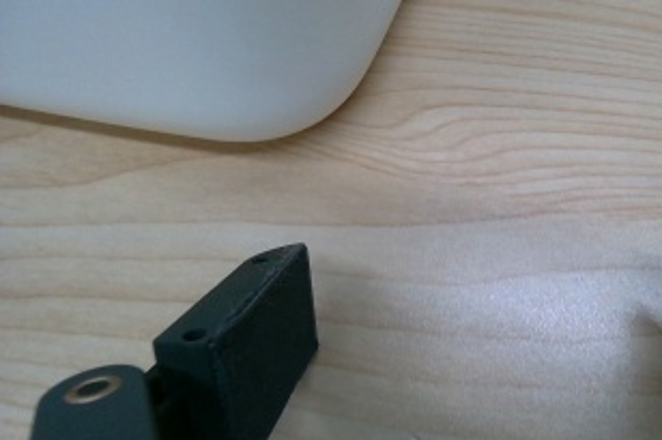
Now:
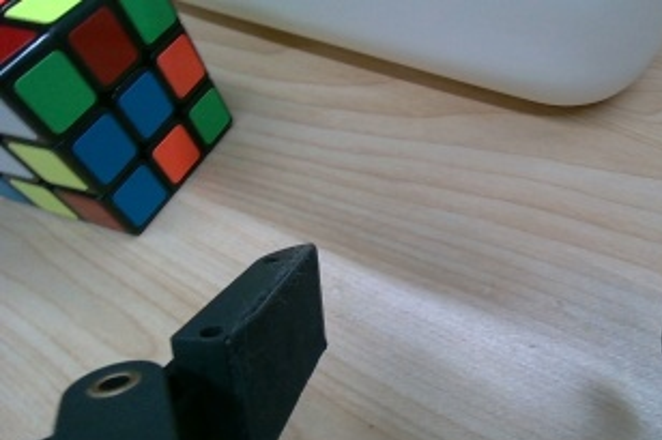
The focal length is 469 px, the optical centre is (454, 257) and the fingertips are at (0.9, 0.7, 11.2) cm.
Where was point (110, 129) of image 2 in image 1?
out of view
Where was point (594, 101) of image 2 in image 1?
[305, 128]
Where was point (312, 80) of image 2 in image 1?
out of view
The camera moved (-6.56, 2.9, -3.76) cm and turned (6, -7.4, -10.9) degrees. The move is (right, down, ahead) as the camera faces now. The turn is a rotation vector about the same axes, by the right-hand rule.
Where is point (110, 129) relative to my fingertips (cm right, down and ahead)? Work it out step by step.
In image 1: out of view, so can't triangulate
Depth: about 12.6 cm
Right of the camera = (x - centre x) * depth / focal length = (110 - 454) * 12.6 / 469 = -9.2 cm
Down from the camera = (y - centre y) * depth / focal length = (129 - 257) * 12.6 / 469 = -3.4 cm
Offset = (right, down, depth) - fingertips = (-9.2, -3.4, 12.6) - (0.9, 0.7, 11.2) = (-10.1, -4.1, 1.4) cm
Between the fingers? no
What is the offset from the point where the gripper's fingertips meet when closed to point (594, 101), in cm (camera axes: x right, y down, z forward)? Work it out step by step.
In image 1: (305, 128)
Lens distortion: small
With the camera's turn undone = (305, 128) rotated by (-6, 7.4, 10.9) degrees = (393, 163)
Parallax in x = 393 - 594 = -201 px
Pixels from centre = 393 - 454 = -61 px
Depth = (focal length * move right - pixels from centre * move ahead) / parallax = (469 * (-6.56) - (-61) * (-3.76)) / (-201) = (-3076.64 - 229.36) / (-201) = -3306 / (-201) = 16.4 cm
Right of the camera = (x - centre x) * depth / focal length = (594 - 454) * 16.4 / 469 = 4.9 cm
Down from the camera = (y - centre y) * depth / focal length = (101 - 257) * 16.4 / 469 = -5.5 cm
Offset = (right, down, depth) - fingertips = (4.9, -5.5, 16.4) - (0.9, 0.7, 11.2) = (4.0, -6.2, 5.2) cm
Between the fingers? no
